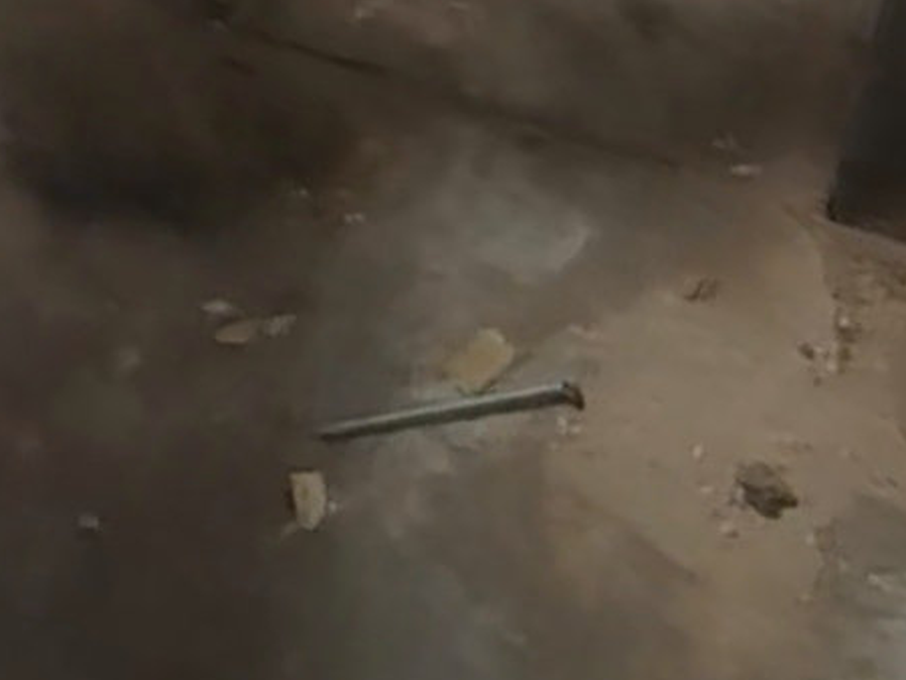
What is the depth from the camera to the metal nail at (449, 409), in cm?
42.1
